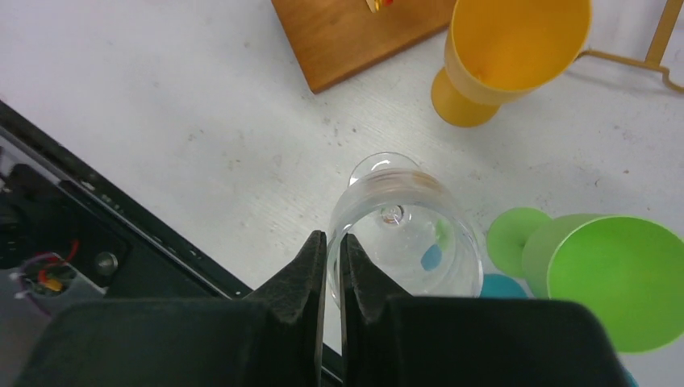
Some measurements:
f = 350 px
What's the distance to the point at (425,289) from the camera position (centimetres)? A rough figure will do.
14 centimetres.
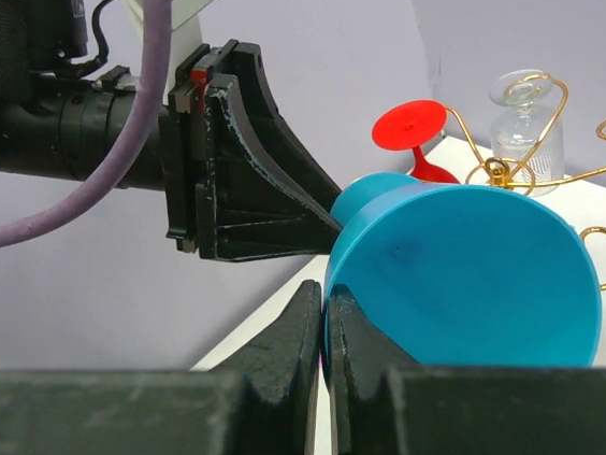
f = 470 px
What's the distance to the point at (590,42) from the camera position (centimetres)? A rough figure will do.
60 centimetres.
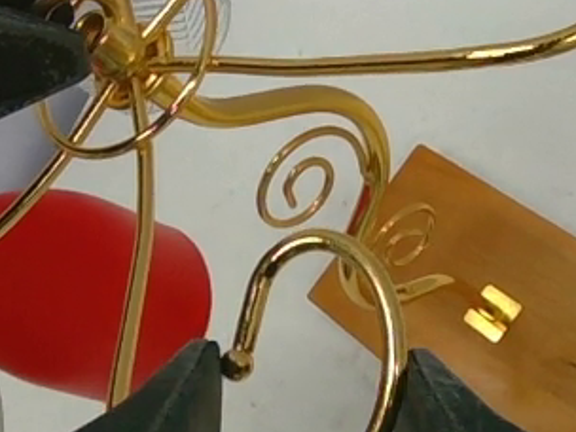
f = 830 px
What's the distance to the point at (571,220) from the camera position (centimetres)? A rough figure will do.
47 centimetres.
